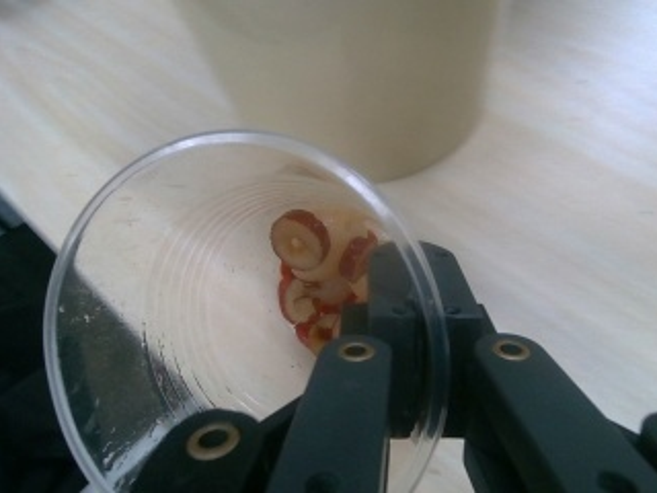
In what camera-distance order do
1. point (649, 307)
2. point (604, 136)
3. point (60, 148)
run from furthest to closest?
point (60, 148) > point (604, 136) > point (649, 307)

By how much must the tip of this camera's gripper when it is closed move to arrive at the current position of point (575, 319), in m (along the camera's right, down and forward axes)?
(0.090, 0.025, 0.075)

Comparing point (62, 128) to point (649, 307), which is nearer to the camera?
point (649, 307)

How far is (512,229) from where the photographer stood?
0.212 meters

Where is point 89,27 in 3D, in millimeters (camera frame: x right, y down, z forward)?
(-172, -158, 336)

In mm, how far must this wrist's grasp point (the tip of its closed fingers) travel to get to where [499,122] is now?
174

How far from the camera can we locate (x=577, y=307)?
18.9 cm

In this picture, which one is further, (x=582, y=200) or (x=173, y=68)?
(x=173, y=68)

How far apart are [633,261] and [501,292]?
0.207 ft

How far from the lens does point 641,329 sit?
0.590 ft

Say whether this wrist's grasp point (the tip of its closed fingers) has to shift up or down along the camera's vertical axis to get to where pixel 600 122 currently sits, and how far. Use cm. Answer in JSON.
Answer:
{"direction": "up", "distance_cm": 7.5}

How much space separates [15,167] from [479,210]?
26.6 centimetres

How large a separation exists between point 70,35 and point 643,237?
387 mm

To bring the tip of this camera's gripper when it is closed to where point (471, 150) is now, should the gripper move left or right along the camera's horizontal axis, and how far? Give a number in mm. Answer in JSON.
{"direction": "right", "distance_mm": 60}

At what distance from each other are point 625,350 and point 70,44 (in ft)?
1.275

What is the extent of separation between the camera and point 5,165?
0.278 m

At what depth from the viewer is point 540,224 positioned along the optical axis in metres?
0.211

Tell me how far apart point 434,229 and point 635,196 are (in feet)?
0.335

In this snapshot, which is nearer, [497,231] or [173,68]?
[497,231]

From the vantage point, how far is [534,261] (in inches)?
7.95

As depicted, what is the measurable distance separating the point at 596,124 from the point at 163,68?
0.269 m

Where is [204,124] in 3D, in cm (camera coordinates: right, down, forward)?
(-7.3, -7.3, 27.1)

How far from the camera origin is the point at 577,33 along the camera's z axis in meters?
0.270

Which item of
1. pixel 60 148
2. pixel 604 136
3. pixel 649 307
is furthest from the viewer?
pixel 60 148

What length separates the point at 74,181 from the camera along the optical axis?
0.866 feet

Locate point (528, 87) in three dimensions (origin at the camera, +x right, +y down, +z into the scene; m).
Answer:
(0.119, -0.095, 0.255)

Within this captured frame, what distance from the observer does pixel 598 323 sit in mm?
184
